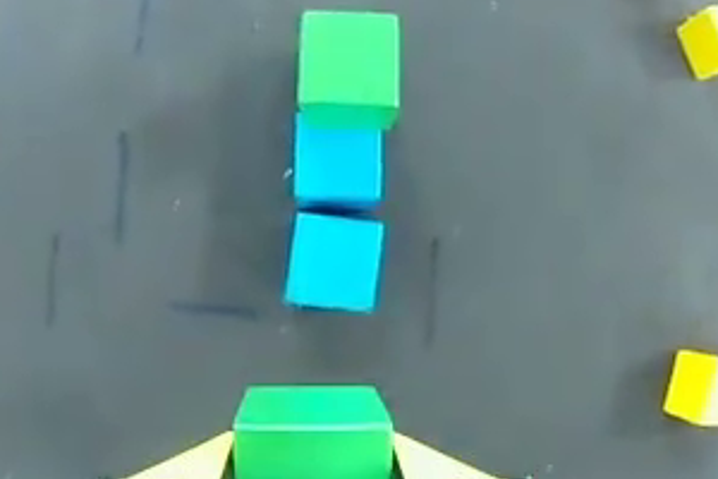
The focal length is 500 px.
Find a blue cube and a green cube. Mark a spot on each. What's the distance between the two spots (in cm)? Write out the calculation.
Blue cube: pixel (333, 250), depth ~ 17.0 cm
Green cube: pixel (350, 49), depth ~ 14.3 cm
Gap in the image plane ~ 6.0 cm
Depth gap = 17.0 - 14.3 = 2.7 cm
Distance = sqrt(gap in the image plane**2 + depth gap**2) = sqrt(6.0**2 + 2.7**2) = 6.6 cm
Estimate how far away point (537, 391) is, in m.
0.20
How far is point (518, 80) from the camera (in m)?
0.20
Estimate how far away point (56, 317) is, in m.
0.20
